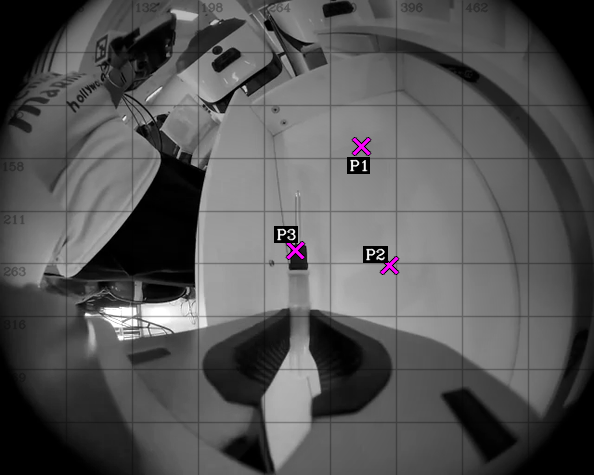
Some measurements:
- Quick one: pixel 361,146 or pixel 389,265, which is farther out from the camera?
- pixel 361,146
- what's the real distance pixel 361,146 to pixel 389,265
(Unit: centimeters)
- 16.4 cm
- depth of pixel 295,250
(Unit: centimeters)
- 11.4 cm
